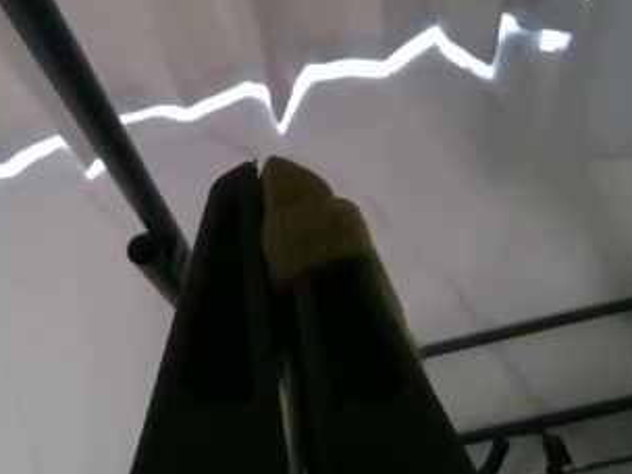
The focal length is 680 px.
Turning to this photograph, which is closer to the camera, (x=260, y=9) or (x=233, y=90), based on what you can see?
(x=260, y=9)

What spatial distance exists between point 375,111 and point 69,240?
2.182 ft

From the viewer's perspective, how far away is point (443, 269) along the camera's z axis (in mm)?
1220

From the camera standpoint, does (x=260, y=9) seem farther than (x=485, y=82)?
No

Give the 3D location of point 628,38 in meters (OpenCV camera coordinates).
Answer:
(0.264, -0.171, 0.617)

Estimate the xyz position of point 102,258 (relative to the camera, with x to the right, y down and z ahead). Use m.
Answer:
(-0.421, 0.044, 1.280)

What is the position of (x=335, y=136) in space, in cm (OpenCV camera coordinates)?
(3.3, -20.0, 134.4)

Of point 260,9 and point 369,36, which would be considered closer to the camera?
point 260,9

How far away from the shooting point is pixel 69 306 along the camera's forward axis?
124.4cm

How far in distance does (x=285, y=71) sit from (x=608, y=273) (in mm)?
654

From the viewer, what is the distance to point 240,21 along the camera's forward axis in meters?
1.142

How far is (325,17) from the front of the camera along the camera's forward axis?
1.256 meters

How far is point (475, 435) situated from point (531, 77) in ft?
2.268

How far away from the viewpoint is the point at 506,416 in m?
1.113

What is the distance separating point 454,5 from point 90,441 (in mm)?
1049

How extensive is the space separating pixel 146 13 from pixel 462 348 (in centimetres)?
77.4

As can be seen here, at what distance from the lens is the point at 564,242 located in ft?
4.019

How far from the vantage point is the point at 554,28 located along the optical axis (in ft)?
4.569

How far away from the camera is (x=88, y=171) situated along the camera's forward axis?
1347mm

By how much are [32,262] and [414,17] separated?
0.898 metres

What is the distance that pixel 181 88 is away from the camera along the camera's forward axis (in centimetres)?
131.1
